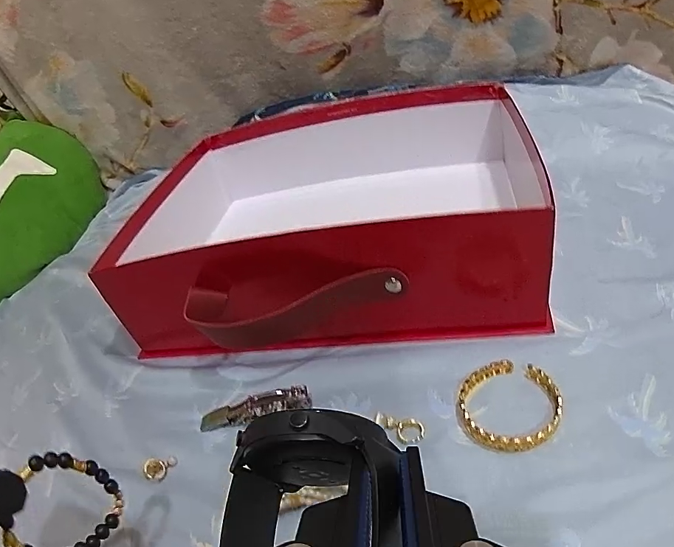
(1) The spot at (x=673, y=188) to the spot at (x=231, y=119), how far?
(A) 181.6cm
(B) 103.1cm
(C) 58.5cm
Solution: C
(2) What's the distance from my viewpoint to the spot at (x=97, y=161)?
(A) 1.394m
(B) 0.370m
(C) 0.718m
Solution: C
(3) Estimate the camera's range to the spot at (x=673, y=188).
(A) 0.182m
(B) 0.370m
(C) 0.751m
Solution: B
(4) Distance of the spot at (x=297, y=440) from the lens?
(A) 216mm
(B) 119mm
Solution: B
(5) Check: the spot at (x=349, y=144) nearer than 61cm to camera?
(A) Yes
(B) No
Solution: A
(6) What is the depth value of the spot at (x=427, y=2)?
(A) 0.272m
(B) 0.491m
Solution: B
